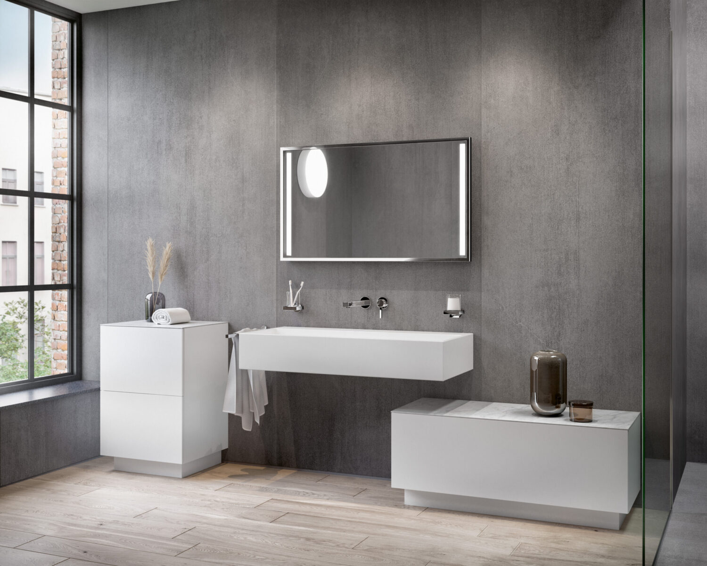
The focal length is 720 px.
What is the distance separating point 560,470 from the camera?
3.41 meters

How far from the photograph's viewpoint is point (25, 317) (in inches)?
182

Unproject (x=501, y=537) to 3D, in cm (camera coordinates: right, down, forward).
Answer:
(67, 115, 328)

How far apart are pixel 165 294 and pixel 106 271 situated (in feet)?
1.64

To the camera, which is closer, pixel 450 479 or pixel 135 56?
pixel 450 479

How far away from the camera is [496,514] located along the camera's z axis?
3604mm

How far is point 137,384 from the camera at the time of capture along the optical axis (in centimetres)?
429

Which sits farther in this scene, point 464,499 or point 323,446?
point 323,446

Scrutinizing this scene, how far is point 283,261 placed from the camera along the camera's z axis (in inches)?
174

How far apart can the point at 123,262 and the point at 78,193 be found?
59 cm

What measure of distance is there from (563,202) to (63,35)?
11.4 feet

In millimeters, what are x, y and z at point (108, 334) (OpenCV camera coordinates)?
(-1484, 313, 4387)

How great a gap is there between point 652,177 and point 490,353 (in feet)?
5.18

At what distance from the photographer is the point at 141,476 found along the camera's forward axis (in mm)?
4316

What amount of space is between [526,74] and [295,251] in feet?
5.45

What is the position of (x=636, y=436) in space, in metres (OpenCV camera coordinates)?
(1.37, 0.75, 3.50)

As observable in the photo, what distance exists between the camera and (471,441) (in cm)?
357

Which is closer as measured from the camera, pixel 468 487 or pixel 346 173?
pixel 468 487

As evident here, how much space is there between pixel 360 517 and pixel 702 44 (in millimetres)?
3434

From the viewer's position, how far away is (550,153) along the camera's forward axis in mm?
3900

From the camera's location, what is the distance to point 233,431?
4645 millimetres
